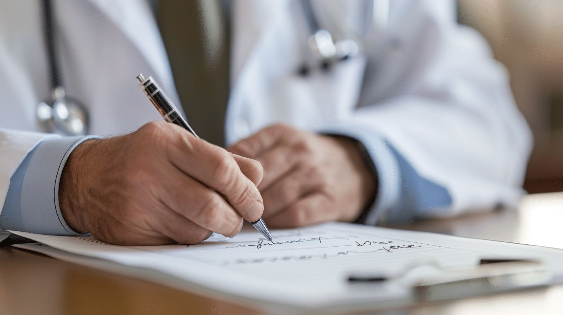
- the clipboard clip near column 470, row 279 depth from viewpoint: 29.3 cm
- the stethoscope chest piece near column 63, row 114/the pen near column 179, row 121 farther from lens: the stethoscope chest piece
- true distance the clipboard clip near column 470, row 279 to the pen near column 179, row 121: 18.7 cm
